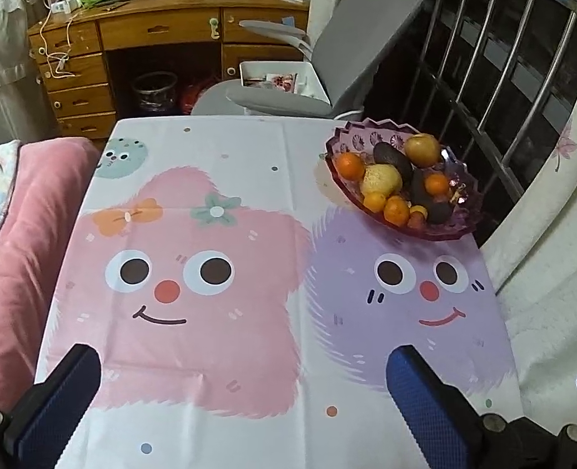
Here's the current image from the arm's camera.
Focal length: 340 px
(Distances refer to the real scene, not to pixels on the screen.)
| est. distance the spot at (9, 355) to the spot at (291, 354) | 53 centimeters |
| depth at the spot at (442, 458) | 7 centimeters |
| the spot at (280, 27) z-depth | 105 centimeters |
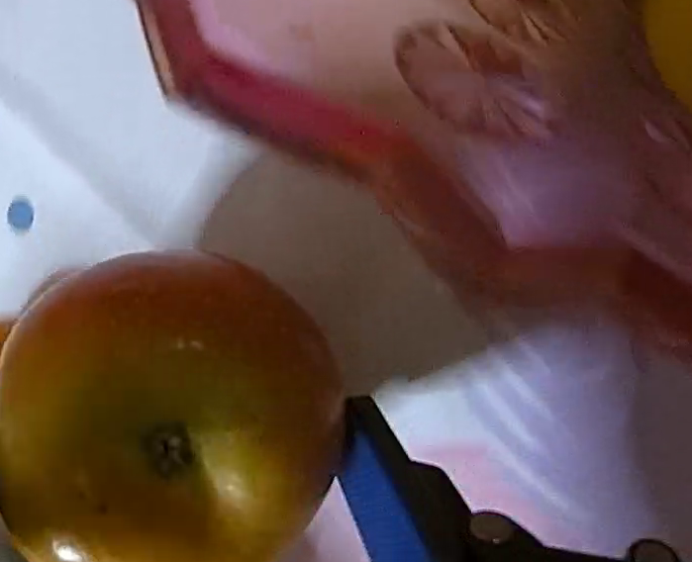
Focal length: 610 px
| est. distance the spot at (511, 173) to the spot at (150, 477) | 7 centimeters |
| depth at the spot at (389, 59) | 9 centimeters |
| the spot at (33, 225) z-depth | 16 centimeters |
